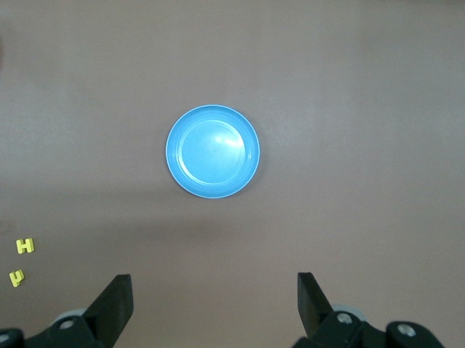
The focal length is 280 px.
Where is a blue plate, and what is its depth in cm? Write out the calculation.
Position in the image: (212, 144)
Edges: (166, 151), (259, 151)
Apparent size = 259 - 166 = 93 px
Physical size: about 19.8 cm
Depth = focal length * physical size / apparent size = 280 * 19.8 / 93 = 59.6 cm
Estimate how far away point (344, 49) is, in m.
0.601
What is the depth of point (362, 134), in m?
0.613
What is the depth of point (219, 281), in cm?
63.5
